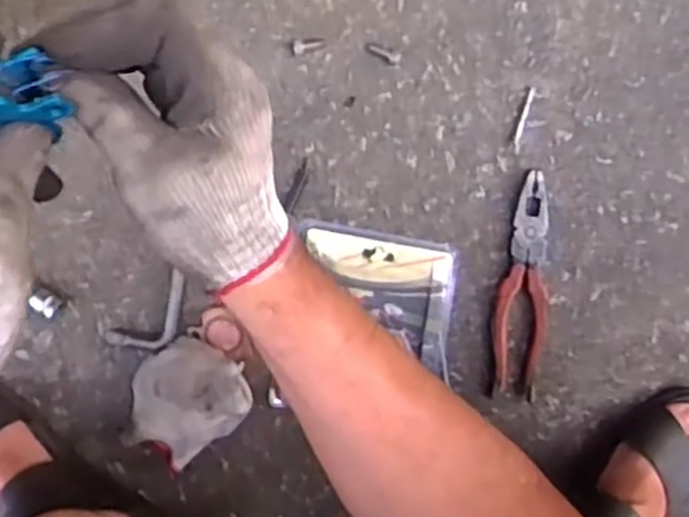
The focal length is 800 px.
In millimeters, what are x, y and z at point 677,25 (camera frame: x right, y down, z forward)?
(281, -197, 666)

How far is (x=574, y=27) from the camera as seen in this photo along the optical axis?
674 mm

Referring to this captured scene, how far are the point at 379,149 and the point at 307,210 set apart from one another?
81mm

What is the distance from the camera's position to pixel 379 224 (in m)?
0.692

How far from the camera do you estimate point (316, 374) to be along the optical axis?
0.383 metres

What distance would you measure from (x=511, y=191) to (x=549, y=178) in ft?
0.123

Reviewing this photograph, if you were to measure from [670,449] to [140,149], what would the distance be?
0.549 m

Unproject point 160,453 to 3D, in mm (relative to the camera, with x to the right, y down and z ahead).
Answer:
(-166, 176, 725)

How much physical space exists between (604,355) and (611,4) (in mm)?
303

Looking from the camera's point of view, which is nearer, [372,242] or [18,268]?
[18,268]

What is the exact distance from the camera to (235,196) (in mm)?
334

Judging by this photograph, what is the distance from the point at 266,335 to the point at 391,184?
1.100 feet

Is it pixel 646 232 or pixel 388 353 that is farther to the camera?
pixel 646 232

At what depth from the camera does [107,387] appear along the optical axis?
0.722 meters

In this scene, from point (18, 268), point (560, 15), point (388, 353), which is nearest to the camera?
point (18, 268)

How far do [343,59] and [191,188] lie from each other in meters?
0.385

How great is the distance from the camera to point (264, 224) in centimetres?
35.4

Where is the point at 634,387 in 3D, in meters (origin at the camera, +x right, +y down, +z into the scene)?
(0.261, 0.116, 0.712)

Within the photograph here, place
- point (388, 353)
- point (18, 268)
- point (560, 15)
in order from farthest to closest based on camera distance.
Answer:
point (560, 15) > point (388, 353) > point (18, 268)

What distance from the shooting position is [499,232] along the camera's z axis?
0.687m

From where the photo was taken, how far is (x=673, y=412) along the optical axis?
68.5 cm

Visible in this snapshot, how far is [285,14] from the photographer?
0.674 meters

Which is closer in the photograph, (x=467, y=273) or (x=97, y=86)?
(x=97, y=86)
